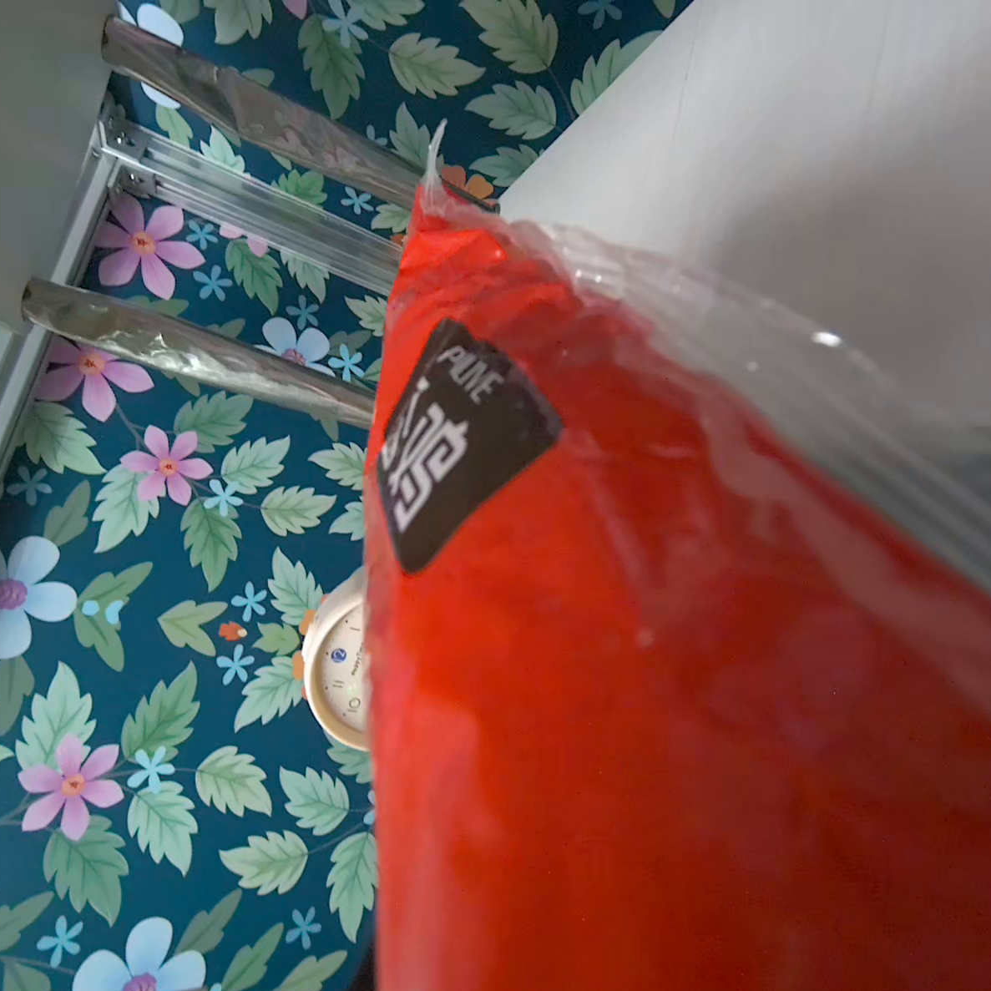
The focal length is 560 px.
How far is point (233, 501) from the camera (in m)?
0.526
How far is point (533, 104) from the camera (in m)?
0.438
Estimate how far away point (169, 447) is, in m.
0.509
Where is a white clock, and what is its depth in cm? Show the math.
Position in the image: (336, 655)
Endpoints: (332, 592), (339, 742)
Span in pixels = sqrt((339 - 332)^2 + (742 - 592)^2) = 150 px
Physical span: about 10.2 cm
Depth = focal length * physical span / span in pixels = 560 * 10.2 / 150 = 38.1 cm
